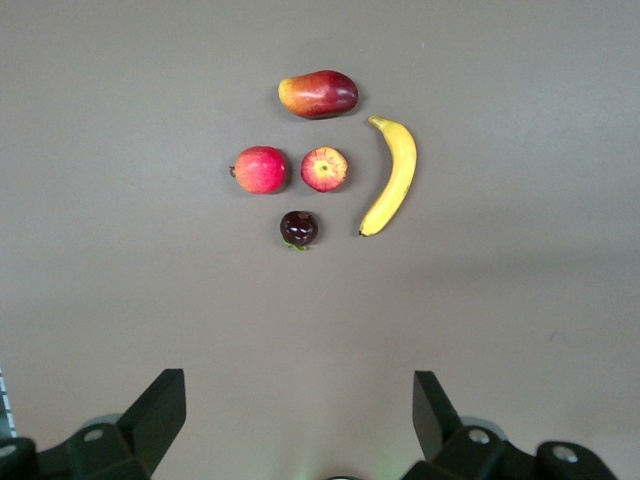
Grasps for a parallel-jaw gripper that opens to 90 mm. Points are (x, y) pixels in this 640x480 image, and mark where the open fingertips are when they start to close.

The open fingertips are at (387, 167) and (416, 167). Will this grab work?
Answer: Yes

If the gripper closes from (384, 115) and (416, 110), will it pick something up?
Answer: No

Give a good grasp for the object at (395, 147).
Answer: [[381, 177], [416, 180]]

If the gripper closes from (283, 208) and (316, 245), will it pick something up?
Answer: Yes

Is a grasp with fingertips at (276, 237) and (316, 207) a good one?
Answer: Yes

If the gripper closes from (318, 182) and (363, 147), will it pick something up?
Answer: No

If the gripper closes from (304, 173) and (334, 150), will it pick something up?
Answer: No

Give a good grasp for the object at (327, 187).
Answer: [[316, 196], [333, 142]]

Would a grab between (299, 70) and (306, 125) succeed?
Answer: Yes

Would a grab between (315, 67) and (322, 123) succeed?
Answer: Yes

